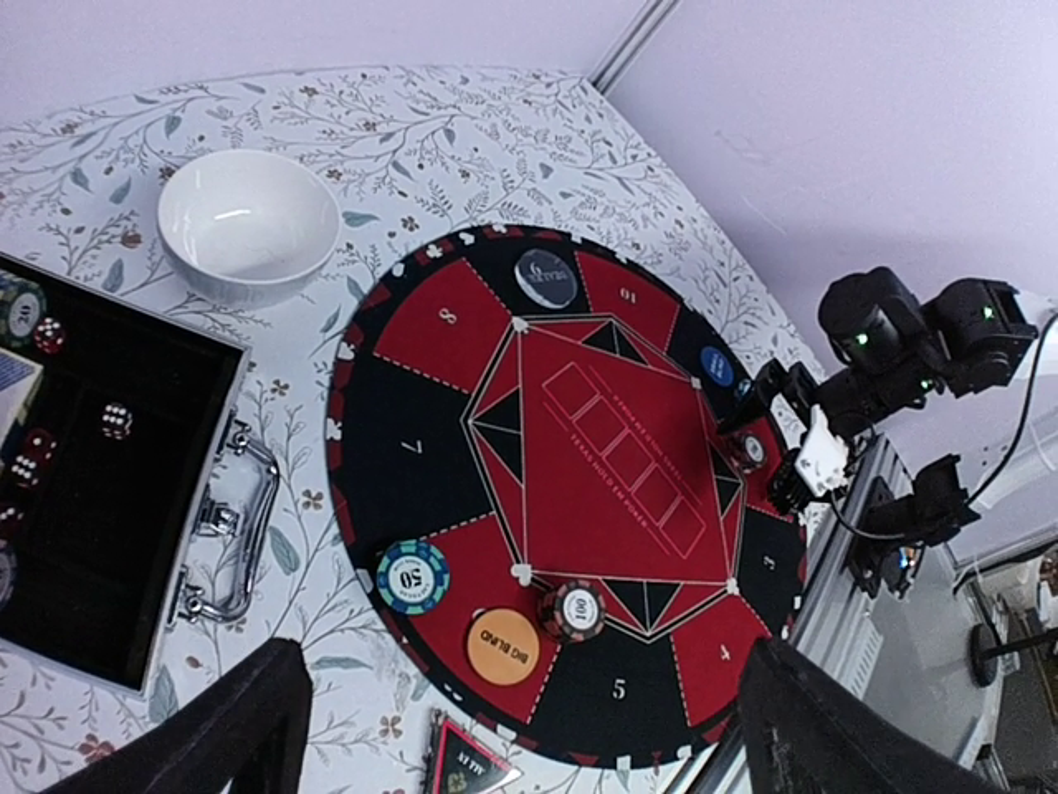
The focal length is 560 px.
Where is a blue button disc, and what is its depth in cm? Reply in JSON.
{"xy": [718, 366], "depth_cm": 58.3}
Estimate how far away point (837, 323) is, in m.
0.37
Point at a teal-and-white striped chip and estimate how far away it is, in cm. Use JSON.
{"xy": [412, 574], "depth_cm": 30.4}
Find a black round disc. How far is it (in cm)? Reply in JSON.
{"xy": [546, 278], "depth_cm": 50.5}
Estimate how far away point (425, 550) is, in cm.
31.6
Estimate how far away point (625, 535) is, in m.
0.41
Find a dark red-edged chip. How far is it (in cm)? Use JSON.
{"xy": [572, 611], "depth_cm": 33.6}
